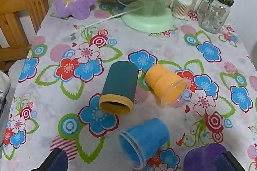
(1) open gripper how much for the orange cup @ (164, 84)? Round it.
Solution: 6 centimeters
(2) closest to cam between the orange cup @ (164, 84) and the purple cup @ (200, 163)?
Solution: The purple cup
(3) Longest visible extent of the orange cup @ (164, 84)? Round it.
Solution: 10 centimeters
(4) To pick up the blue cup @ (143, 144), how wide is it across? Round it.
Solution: 6 centimeters
